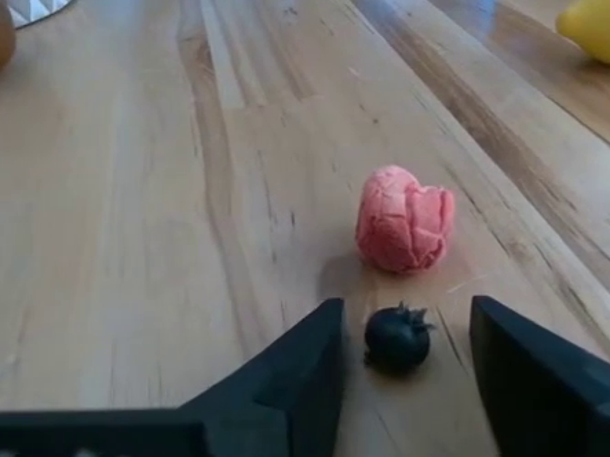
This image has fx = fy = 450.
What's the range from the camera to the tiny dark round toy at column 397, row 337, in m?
I'd estimate 0.103 m.
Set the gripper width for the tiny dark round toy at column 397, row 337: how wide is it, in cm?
Around 1.5 cm, I'd say.
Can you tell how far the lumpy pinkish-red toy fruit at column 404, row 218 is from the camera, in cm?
11.4 cm.
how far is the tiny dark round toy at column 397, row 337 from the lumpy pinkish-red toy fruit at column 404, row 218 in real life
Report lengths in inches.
About 1.2 in apart.
